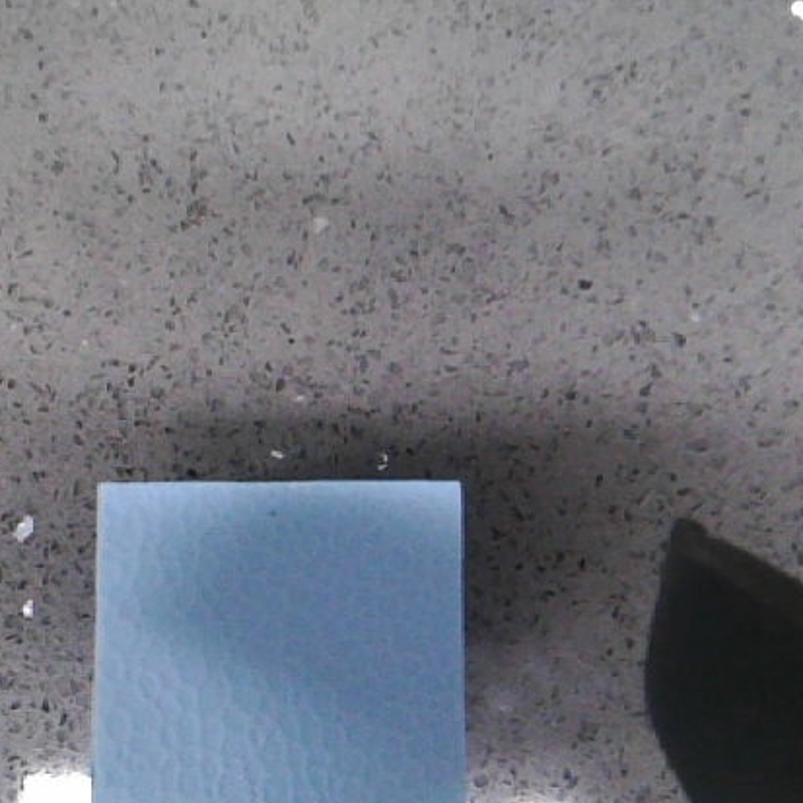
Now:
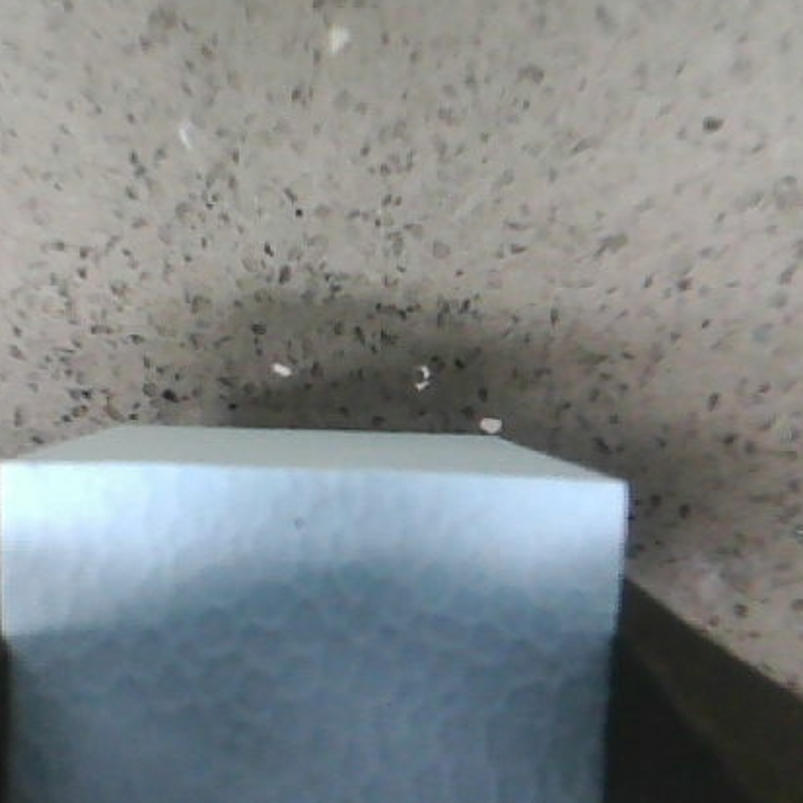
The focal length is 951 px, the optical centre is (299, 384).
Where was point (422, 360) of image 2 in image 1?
[382, 448]
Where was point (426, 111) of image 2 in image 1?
[383, 272]
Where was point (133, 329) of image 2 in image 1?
[166, 423]
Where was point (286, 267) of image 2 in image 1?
[281, 379]
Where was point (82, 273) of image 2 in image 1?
[130, 382]
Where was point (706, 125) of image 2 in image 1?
[581, 285]
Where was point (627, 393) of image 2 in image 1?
[534, 474]
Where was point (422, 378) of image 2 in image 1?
[382, 461]
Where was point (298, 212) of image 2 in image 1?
[290, 340]
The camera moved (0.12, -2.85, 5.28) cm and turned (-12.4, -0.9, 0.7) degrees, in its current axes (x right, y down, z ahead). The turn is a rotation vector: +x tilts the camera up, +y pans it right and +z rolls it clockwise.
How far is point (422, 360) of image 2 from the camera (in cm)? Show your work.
In image 1: (382, 448)
Lens distortion: small
Without the rotation = (382, 448) rotated by (12.4, 0.9, -0.7) degrees = (397, 240)
Disparity in y = 240 - 360 = -120 px
Pixels from centre = 240 - 384 = -144 px
Depth = (focal length * move down - pixels from centre * move ahead) / disparity = (951 * (-2.85) - (-144) * 5.28) / (-120) = (-2710.35 - (-760.32)) / (-120) = -1950.03 / (-120) = 16.3 cm
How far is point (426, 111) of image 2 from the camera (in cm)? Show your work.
In image 1: (383, 272)
Lens distortion: small
Without the rotation = (383, 272) rotated by (12.4, 0.9, -0.7) degrees = (400, 53)
Disparity in y = 53 - 111 = -58 px
Pixels from centre = 53 - 384 = -331 px
Depth = (focal length * move down - pixels from centre * move ahead) / disparity = (951 * (-2.85) - (-331) * 5.28) / (-58) = (-2710.35 - (-1747.68)) / (-58) = -962.67 / (-58) = 16.6 cm
